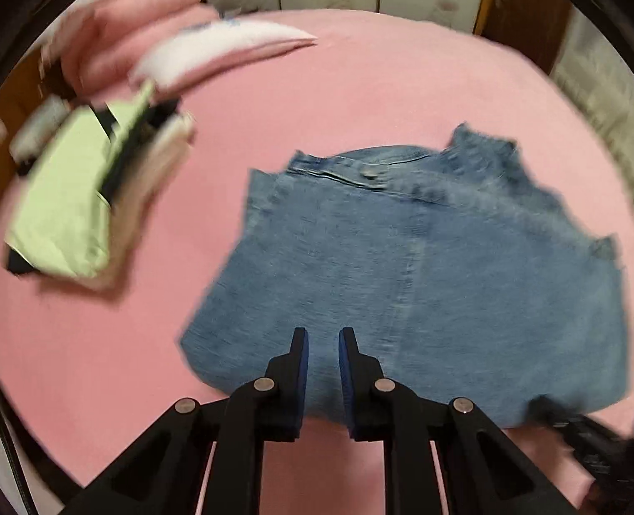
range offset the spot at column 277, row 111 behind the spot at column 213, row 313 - 0.19 meters
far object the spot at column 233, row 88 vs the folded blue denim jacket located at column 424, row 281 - the spot at column 233, row 88
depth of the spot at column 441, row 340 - 0.18 meters
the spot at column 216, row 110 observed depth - 0.40 meters
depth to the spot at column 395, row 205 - 0.24 meters
